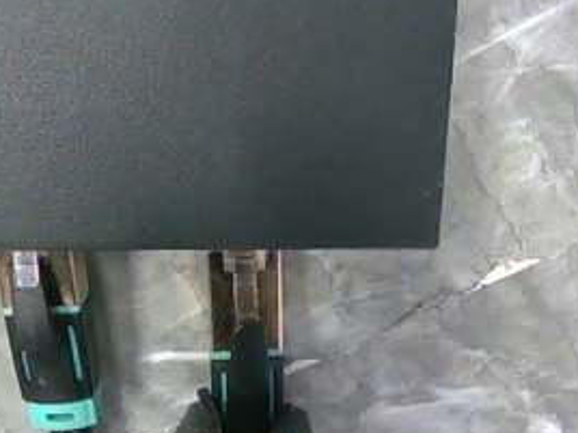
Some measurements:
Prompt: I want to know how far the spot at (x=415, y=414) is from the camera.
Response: Approx. 5.9 in

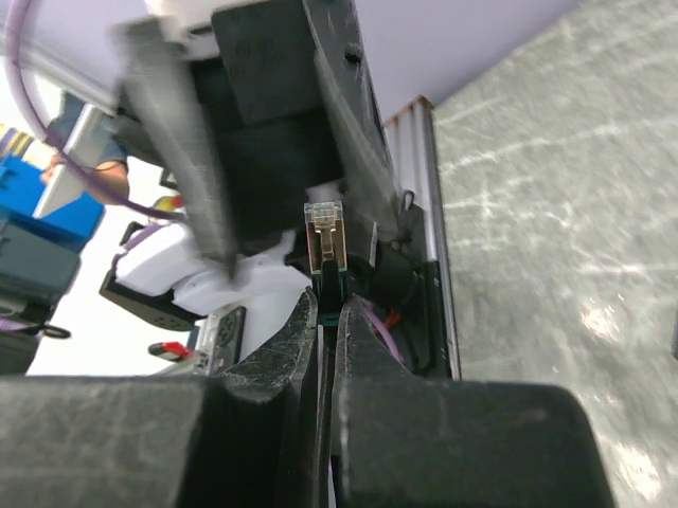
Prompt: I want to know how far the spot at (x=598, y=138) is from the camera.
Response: Approx. 14.4 in

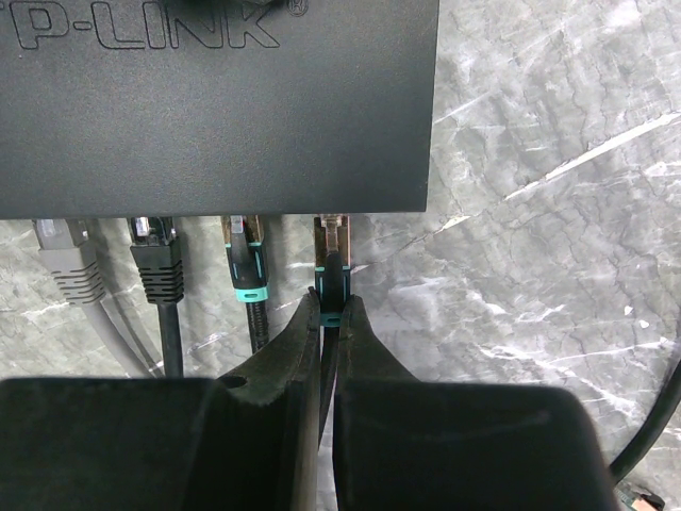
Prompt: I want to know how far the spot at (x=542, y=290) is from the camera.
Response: Approx. 6.4 in

